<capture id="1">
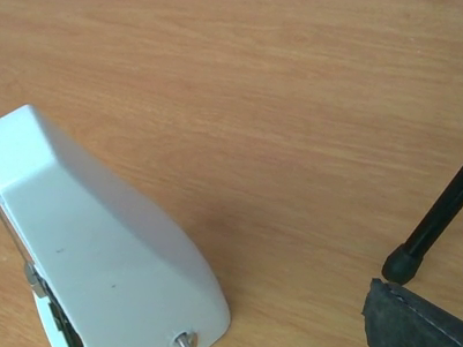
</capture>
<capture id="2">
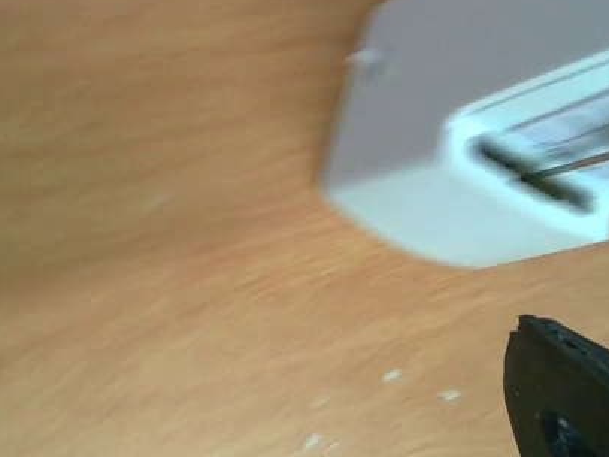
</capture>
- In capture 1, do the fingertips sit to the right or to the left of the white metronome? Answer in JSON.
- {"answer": "right"}
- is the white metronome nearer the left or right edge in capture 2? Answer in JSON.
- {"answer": "right"}
